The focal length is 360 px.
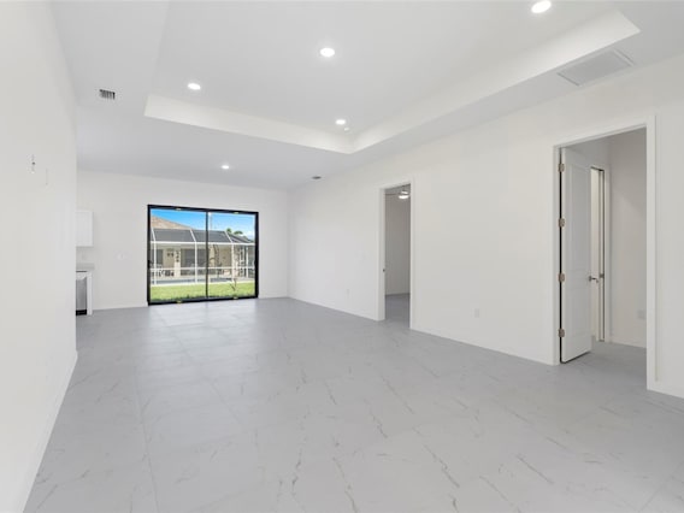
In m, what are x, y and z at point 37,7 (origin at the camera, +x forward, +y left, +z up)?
(2.08, 1.75, 1.43)

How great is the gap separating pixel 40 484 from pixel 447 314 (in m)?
4.47

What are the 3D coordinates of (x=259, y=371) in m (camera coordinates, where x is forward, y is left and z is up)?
(3.68, 0.84, -1.18)

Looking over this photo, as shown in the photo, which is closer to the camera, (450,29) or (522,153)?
(450,29)

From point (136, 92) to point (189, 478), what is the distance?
3.63 m

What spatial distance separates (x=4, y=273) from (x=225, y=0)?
2.43 m

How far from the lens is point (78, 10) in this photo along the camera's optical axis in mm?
2482

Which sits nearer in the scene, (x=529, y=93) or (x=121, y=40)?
(x=121, y=40)

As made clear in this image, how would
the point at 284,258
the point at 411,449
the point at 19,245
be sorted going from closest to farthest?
1. the point at 19,245
2. the point at 411,449
3. the point at 284,258

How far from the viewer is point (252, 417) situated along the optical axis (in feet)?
8.78

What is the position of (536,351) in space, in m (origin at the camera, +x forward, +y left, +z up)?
(4.05, -2.20, -1.07)

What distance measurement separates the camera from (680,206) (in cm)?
303

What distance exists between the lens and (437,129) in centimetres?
478

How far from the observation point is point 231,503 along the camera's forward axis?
1749 millimetres

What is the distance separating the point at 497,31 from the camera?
3.14m

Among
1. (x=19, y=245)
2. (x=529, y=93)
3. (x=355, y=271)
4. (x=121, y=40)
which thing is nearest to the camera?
(x=19, y=245)

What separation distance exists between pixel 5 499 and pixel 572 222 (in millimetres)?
4972

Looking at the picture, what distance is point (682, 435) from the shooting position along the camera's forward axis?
241cm

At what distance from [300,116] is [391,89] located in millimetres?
1458

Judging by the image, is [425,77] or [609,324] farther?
[609,324]

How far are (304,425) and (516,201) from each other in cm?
344

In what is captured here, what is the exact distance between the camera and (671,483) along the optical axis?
1917 mm

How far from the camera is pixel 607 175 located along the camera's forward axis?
483cm
